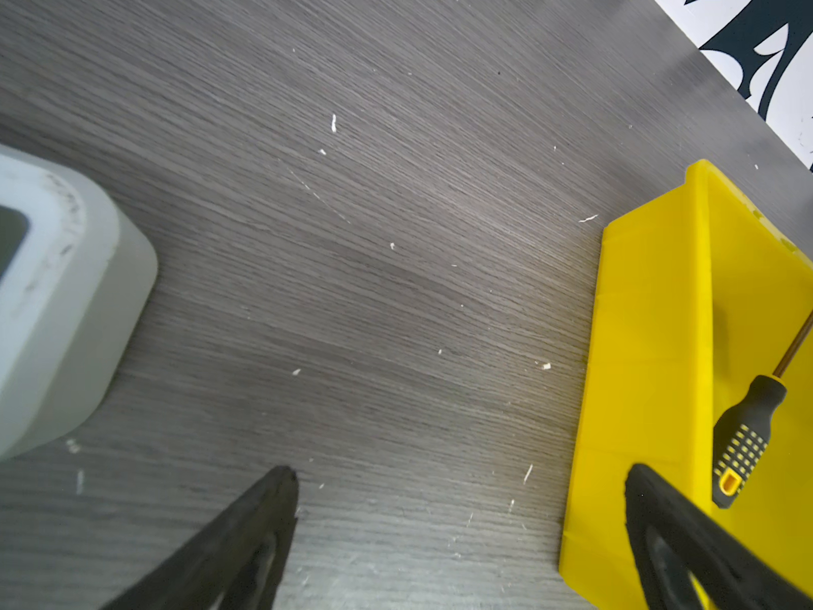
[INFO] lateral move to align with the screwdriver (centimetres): right by 17.6
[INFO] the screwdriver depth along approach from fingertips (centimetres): 8.5
